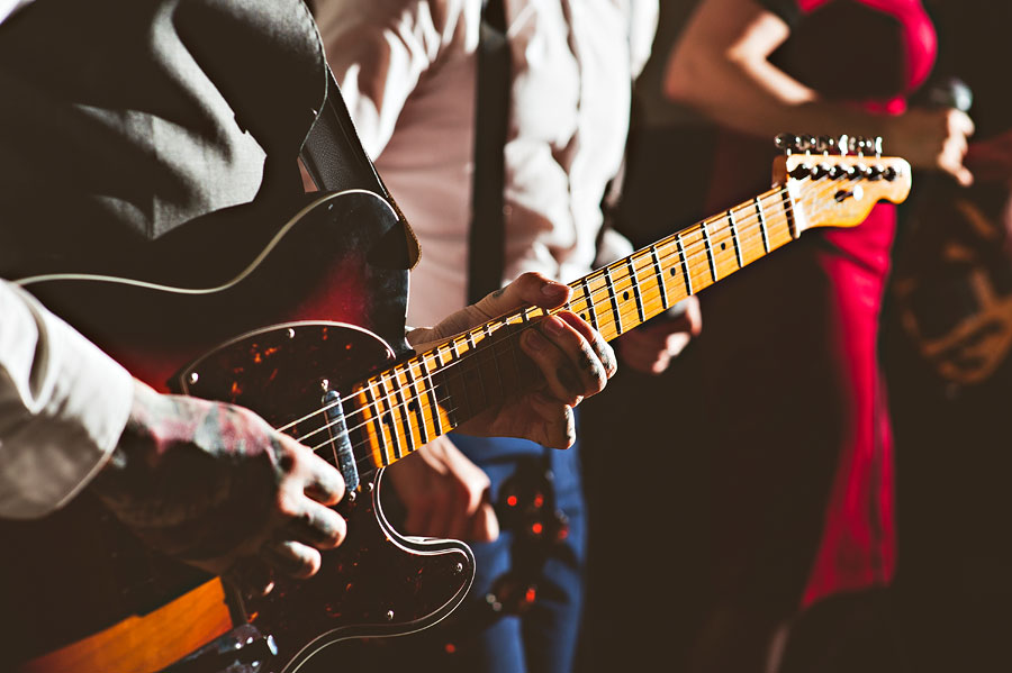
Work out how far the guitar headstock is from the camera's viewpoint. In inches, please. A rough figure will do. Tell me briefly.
Around 51 inches.
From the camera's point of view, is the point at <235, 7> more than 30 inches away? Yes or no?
yes
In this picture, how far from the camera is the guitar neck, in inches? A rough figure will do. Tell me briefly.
It's about 45 inches away.
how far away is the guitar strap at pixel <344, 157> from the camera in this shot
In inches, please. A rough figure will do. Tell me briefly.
That's 43 inches.
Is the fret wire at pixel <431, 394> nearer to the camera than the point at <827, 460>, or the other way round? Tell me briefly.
The fret wire at pixel <431, 394> is the nearer one.
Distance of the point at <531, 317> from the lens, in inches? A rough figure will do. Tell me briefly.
44 inches from the camera.
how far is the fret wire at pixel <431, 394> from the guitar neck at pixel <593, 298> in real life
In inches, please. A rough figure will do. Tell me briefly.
Close to 6 inches.
